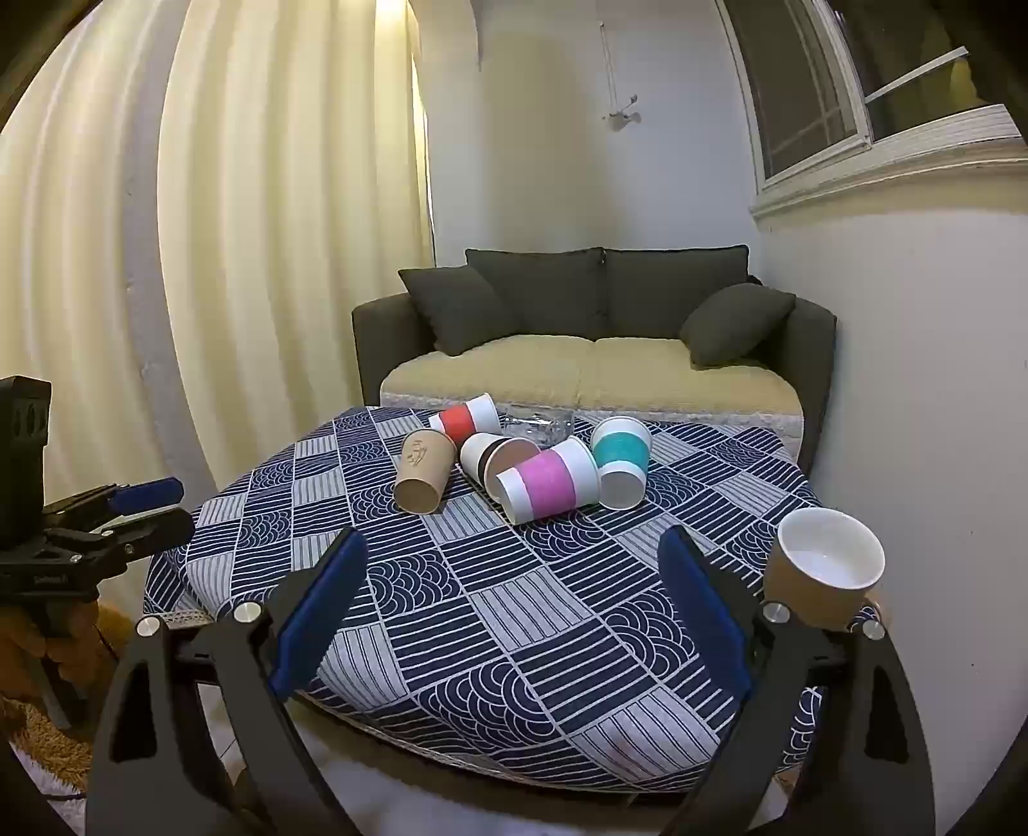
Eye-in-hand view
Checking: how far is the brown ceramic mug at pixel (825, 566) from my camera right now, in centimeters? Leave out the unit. 22.6
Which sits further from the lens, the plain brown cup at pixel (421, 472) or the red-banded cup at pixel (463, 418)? red-banded cup
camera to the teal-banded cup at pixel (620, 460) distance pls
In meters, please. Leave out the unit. 0.387
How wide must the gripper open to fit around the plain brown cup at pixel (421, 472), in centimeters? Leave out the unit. 5.8
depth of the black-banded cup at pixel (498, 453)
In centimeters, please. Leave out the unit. 40.1
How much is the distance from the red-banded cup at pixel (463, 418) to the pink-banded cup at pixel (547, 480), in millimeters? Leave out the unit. 196
